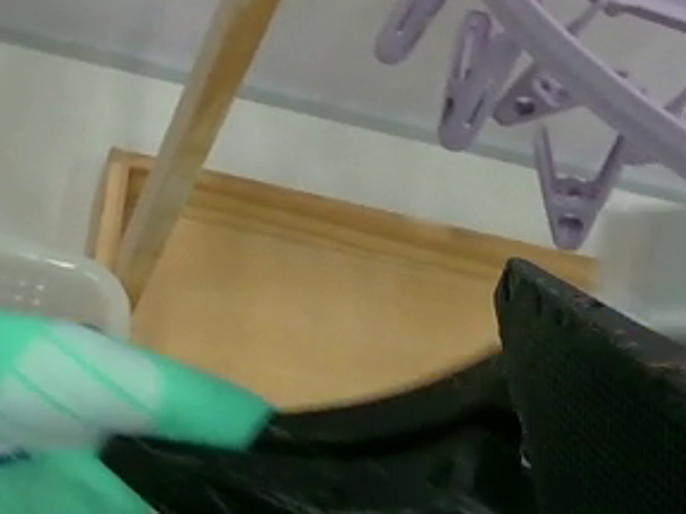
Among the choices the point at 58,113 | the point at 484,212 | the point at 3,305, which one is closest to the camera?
the point at 3,305

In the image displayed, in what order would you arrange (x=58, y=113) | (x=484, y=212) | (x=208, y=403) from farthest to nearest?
(x=484, y=212), (x=58, y=113), (x=208, y=403)

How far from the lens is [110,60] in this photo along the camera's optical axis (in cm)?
81.3

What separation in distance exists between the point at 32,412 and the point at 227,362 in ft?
1.416

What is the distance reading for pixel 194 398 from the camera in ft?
0.851

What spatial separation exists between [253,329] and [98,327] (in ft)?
0.571

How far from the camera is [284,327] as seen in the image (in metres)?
0.718

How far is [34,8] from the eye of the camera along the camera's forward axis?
77.7cm

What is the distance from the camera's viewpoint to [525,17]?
0.342m

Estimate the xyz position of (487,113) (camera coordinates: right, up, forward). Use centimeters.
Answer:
(5.9, 6.0, 39.5)

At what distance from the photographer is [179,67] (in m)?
0.843

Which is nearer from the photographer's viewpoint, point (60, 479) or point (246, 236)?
point (60, 479)

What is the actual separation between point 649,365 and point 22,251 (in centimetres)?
50.1

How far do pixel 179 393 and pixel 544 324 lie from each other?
0.487 feet

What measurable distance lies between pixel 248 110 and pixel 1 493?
23.43 inches

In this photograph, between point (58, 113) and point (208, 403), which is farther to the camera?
point (58, 113)

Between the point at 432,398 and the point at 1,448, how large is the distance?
12.6cm

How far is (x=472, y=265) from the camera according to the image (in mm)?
806

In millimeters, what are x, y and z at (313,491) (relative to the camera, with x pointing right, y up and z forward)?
(-8, -57, 234)

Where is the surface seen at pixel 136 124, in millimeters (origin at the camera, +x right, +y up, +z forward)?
(-176, 113, 777)

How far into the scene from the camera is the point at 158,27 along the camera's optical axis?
2.648 feet

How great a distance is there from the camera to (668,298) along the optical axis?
184 mm

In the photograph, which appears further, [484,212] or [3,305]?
[484,212]
